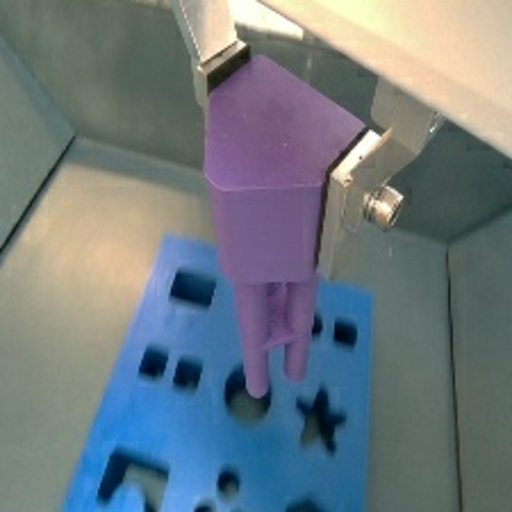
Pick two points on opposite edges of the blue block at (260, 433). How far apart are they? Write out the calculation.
Actual size ≈ 22.5 cm
Opposite edges: (107, 388), (365, 465)
Apparent size = √((365 - 107)² + (465 - 388)²) = 269 px
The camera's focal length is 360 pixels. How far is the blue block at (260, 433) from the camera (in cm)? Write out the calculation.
Depth = focal length × actual size / apparent size = 360 × 22.5 / 269 = 30.1 cm
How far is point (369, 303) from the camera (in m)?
0.36
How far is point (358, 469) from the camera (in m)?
0.29
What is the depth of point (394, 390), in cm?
37.6
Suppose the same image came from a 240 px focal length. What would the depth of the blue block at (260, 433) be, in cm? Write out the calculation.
Depth = focal length × actual size / apparent size = 240 × 22.5 / 269 = 20.1 cm
